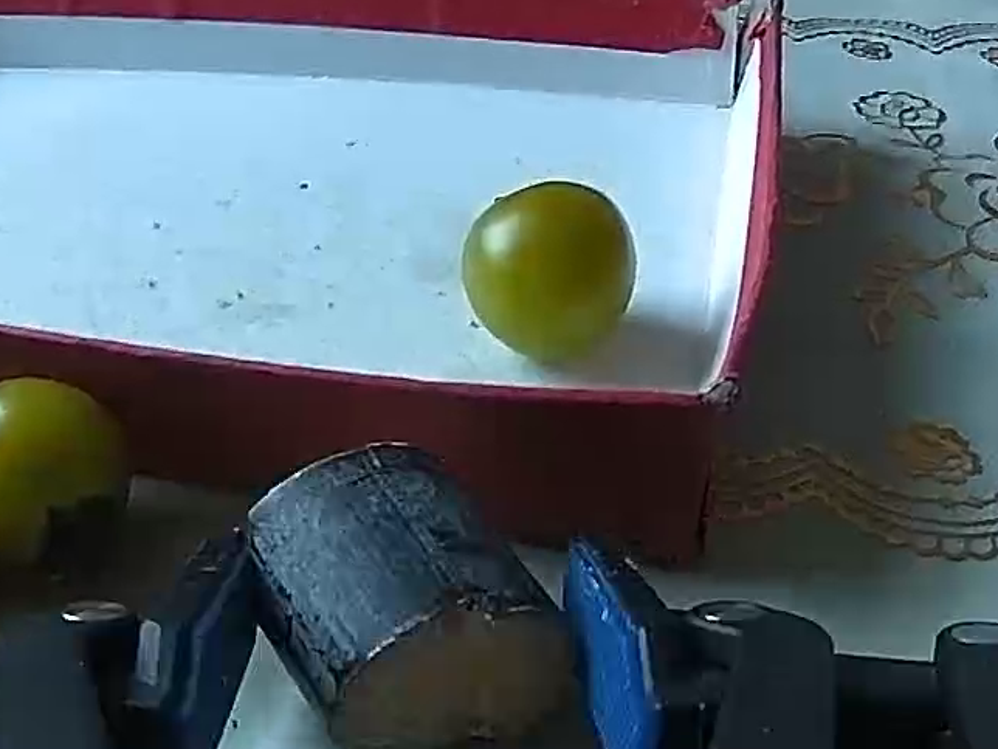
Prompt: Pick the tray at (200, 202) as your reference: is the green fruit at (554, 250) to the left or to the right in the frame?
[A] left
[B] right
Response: B

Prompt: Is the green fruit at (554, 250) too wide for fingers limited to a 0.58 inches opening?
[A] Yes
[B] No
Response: A

